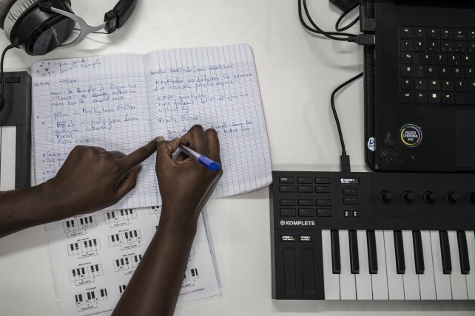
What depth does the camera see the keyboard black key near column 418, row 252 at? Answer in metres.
About 0.811 m.
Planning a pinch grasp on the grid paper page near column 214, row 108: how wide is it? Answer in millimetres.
153 mm or so.
